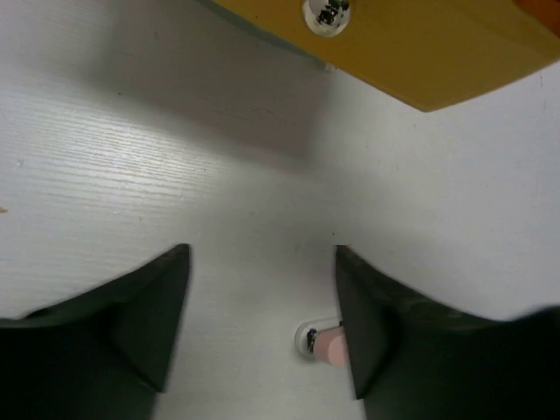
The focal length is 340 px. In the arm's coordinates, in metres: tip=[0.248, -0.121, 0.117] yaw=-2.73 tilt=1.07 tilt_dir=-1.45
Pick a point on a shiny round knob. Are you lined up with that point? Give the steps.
Shiny round knob: pixel (325, 17)
Going straight down, the gripper lands at: (196, 252)
Gap right in the image ≈ 0.013 m
Gap up in the image ≈ 0.094 m
Image right, in the arm's axes = (cos(yaw), sin(yaw)) = (cos(-2.73), sin(-2.73)) = (-0.916, -0.400)
Image up, in the arm's axes = (-sin(yaw), cos(yaw)) = (0.400, -0.916)
Move = gap right × image right + gap up × image up = 0.013 × (-0.916, -0.400) + 0.094 × (0.400, -0.916) = (0.026, -0.091) m
Goal = tip + move = (0.248, -0.121) + (0.026, -0.091) = (0.274, -0.212) m
Length of the move = √(0.026² + (-0.091)²) = 0.095 m
Lined up (within 0.02 m)? 0.095 ≥ 0.02, so no
